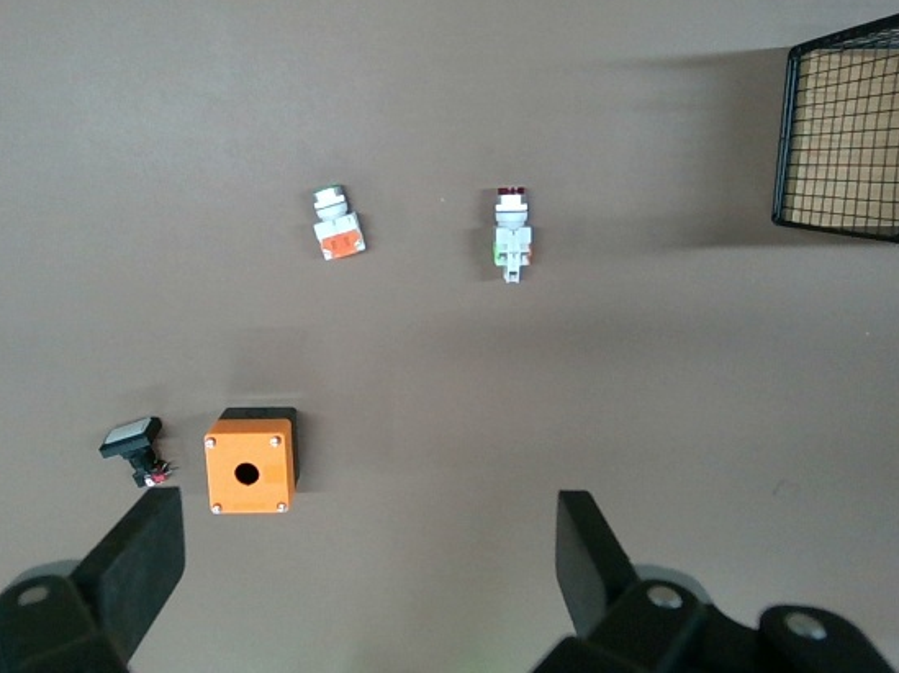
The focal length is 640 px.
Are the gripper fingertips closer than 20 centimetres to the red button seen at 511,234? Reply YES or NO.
NO
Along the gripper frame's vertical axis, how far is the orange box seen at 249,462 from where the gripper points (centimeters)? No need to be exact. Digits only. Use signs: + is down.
13
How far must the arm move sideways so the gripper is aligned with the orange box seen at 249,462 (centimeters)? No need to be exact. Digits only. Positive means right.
-13
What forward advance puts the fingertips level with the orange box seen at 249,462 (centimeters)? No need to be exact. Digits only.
39
